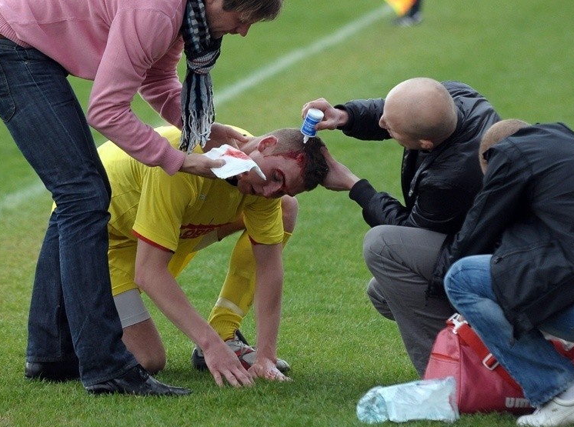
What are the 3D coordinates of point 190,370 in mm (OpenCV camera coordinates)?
(-454, 738, 9750)

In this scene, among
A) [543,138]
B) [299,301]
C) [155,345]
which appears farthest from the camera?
[299,301]

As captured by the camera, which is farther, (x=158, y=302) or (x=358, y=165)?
(x=358, y=165)

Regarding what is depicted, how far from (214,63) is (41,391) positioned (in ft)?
5.39

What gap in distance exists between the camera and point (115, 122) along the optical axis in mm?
8052

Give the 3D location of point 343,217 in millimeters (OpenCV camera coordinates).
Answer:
(425, 29, 15587)

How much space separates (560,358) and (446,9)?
29862 millimetres

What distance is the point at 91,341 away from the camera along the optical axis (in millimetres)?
8514

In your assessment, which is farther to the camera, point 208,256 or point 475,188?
point 208,256

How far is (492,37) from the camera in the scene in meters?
31.3

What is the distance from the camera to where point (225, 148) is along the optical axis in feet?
28.3

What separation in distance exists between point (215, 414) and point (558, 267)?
1.57 m

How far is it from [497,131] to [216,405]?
1.59 metres

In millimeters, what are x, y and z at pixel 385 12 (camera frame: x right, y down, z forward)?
(1795, -3646, 37624)

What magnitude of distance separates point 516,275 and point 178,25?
173 centimetres

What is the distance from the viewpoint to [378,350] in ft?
33.1

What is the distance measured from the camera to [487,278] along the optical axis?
7675 mm

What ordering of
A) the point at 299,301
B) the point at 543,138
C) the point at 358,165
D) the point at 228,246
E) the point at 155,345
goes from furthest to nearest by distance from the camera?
1. the point at 358,165
2. the point at 228,246
3. the point at 299,301
4. the point at 155,345
5. the point at 543,138

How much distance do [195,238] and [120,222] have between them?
0.43m

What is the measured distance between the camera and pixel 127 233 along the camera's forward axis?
9.95 metres

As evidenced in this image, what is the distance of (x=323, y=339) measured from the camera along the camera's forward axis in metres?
10.5

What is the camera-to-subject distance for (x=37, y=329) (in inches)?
365
